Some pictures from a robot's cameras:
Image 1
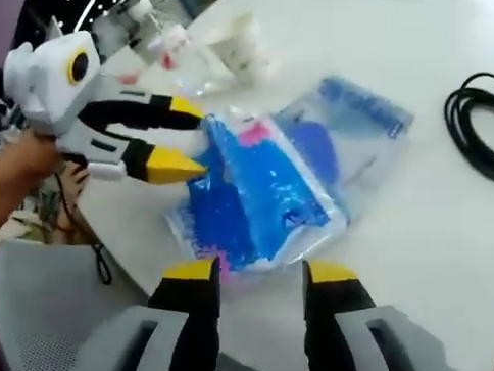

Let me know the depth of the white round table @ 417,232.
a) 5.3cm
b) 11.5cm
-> b
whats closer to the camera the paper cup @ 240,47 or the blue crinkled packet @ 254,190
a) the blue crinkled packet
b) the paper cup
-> a
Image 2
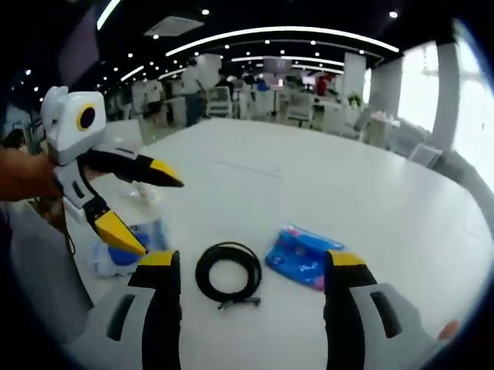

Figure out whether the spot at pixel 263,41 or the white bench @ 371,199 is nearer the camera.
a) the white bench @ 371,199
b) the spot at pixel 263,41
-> a
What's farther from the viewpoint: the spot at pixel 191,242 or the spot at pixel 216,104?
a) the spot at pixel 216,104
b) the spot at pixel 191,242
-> a
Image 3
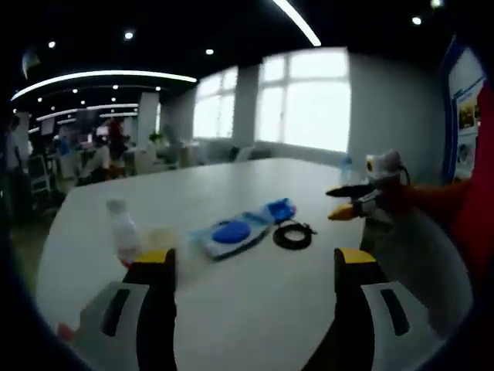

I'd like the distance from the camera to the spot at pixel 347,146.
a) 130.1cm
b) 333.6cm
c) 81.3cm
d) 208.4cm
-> d
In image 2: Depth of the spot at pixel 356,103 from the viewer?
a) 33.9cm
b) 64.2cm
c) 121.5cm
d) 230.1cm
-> d
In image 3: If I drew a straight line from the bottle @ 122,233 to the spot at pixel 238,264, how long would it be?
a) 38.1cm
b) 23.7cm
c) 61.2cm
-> b
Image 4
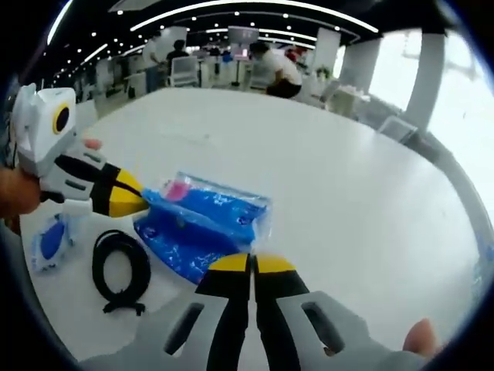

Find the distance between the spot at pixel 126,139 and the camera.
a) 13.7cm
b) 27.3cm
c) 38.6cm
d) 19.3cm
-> c
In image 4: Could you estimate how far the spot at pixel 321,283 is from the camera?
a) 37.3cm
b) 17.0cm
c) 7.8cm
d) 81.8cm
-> b
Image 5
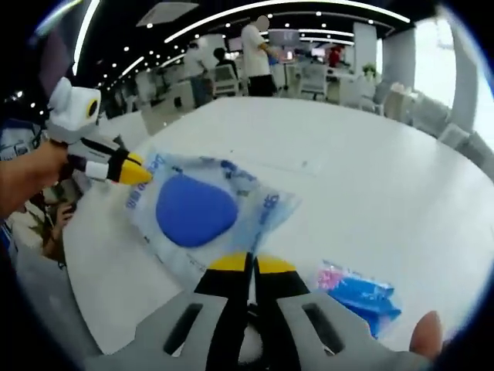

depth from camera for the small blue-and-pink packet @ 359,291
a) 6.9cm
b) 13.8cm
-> b
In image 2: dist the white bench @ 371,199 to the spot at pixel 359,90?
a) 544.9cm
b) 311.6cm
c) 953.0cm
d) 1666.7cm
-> a
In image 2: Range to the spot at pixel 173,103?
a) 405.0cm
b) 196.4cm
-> a
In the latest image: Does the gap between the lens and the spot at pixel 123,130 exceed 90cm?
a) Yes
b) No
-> a
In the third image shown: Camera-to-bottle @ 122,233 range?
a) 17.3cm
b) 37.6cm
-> a
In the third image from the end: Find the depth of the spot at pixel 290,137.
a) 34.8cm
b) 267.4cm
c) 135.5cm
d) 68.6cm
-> b
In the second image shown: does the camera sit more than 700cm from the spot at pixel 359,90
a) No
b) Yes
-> a
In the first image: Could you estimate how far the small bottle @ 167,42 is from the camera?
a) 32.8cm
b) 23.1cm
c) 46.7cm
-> b
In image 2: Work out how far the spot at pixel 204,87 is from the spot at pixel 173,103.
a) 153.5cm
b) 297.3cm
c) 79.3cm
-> a
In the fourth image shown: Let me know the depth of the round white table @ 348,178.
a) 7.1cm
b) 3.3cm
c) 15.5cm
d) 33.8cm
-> d
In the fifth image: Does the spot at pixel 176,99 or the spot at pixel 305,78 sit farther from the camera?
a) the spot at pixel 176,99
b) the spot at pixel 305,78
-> a
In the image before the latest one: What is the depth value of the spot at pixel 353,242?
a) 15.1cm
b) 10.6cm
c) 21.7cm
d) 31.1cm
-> c
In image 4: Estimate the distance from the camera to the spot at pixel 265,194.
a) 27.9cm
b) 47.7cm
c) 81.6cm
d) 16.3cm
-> a
